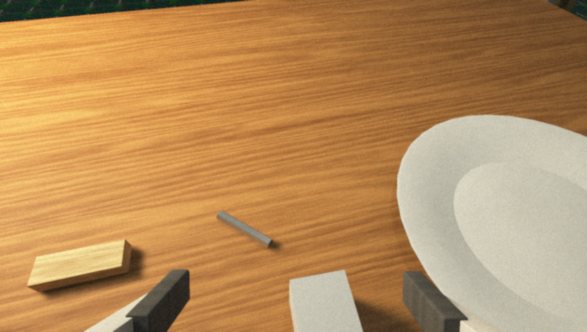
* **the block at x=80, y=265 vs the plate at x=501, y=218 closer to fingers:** block
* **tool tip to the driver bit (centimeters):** 12.1
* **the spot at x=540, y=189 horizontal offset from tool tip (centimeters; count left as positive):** -23.8
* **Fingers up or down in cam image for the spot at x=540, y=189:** up
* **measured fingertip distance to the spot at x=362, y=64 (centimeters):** 37.3
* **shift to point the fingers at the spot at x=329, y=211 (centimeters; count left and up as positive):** -3.1, +0.4
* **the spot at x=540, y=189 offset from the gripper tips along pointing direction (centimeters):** 15.5
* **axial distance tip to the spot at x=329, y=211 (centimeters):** 13.6
